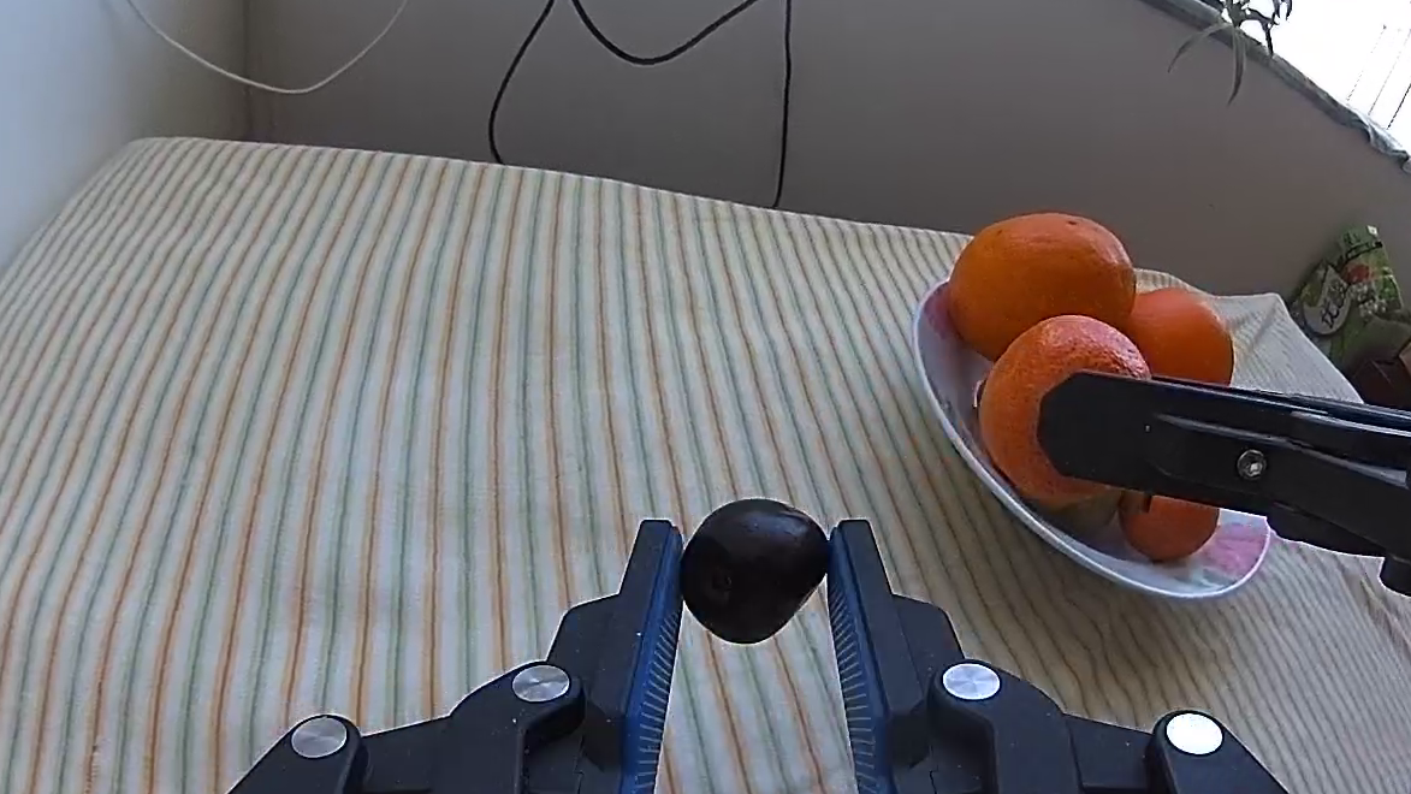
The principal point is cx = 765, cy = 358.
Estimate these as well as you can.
> What are the camera-frame x, y, z coordinates of the small dark plum, in cm? The axes are x right, y down, z forward.
[0.0, 3.3, 11.0]
